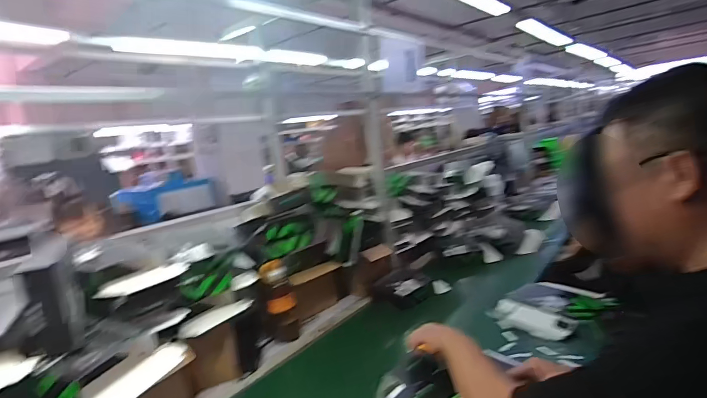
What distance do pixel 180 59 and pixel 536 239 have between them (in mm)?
1901

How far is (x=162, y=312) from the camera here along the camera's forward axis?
95.8 centimetres

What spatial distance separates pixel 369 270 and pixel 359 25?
87.0 centimetres

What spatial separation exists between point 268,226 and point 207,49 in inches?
47.84

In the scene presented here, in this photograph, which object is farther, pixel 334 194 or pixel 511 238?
pixel 511 238

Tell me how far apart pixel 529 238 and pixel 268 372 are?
4.388 ft

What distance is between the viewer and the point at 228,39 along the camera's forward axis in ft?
6.917

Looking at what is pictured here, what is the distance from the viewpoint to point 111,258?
3.017ft

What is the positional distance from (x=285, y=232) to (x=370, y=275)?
36.0 centimetres

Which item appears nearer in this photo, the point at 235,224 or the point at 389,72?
the point at 235,224

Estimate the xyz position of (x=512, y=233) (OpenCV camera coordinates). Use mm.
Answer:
(730, 160, 1900)

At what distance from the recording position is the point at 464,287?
1592 mm

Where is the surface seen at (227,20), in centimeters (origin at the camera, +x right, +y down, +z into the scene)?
(-64.6, -91.7, 211.9)

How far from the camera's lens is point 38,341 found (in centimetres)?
68.4

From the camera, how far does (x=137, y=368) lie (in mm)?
759

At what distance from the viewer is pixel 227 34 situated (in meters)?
2.101

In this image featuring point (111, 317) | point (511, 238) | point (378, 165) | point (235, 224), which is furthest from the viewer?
point (511, 238)

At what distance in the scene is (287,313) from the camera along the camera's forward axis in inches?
50.30

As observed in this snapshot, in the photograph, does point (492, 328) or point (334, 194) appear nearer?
point (492, 328)

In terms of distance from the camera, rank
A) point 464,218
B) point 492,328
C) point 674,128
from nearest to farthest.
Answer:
point 674,128, point 492,328, point 464,218

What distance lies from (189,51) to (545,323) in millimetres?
1924

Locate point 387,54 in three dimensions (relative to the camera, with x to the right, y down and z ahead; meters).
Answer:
(0.137, -0.590, 1.682)

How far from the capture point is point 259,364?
114.5cm
